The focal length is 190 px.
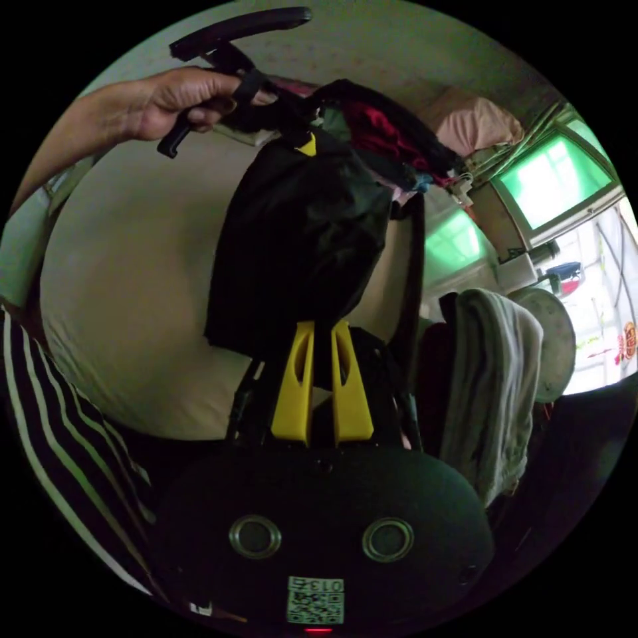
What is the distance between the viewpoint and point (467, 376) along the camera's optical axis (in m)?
0.233

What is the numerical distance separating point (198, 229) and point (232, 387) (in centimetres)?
30.3

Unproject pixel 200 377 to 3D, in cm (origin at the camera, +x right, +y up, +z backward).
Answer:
(-20.0, -8.4, -26.2)

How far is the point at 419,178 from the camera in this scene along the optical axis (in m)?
0.379

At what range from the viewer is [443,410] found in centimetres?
25.2

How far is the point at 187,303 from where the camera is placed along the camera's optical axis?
0.876 feet

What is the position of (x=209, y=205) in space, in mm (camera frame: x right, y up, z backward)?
(-237, 254, -301)

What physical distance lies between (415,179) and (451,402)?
0.550 m

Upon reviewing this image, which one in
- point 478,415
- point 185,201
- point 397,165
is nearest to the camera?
point 478,415

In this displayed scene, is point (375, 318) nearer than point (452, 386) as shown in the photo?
No

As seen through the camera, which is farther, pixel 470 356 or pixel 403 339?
pixel 403 339

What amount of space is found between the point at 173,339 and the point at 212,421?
6.01 inches

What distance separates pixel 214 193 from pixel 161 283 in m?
0.229

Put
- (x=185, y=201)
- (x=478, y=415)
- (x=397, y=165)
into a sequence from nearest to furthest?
(x=478, y=415) → (x=185, y=201) → (x=397, y=165)

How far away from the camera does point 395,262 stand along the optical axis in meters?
0.439

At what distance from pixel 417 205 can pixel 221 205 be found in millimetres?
582

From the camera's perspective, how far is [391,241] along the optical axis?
45.3cm

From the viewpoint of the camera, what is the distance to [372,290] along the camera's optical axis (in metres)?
0.394

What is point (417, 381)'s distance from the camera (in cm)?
31.0

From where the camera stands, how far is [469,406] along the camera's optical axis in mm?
220

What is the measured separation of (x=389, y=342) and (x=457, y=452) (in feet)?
0.834

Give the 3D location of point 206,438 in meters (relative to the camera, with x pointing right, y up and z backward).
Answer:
(-0.195, -0.190, -0.245)
